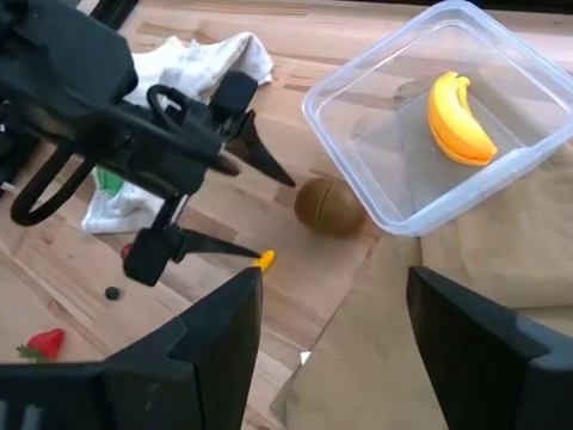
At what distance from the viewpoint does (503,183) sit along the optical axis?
0.31 m

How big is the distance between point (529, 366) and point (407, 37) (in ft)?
1.13

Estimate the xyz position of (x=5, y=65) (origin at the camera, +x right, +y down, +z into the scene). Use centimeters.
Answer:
(-15.8, -8.4, 22.3)

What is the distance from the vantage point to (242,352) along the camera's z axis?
3.29 inches

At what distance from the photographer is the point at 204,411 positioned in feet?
0.20

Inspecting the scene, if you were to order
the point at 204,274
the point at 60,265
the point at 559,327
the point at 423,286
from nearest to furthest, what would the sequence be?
the point at 423,286, the point at 559,327, the point at 204,274, the point at 60,265

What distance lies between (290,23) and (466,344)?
521mm

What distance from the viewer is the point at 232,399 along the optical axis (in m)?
0.08

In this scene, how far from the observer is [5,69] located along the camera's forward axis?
0.22 m

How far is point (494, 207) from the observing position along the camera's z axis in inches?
12.50

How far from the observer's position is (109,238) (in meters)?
0.49

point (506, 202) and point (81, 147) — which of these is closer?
point (81, 147)

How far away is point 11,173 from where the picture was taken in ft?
2.07

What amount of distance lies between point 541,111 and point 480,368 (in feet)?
1.12

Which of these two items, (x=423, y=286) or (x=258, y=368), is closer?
(x=423, y=286)

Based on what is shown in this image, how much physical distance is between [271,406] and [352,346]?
0.09m

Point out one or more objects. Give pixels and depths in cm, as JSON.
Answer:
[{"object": "banana", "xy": [460, 118], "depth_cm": 32.2}]

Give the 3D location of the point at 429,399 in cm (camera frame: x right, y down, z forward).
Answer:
(10.6, 13.7, 28.1)
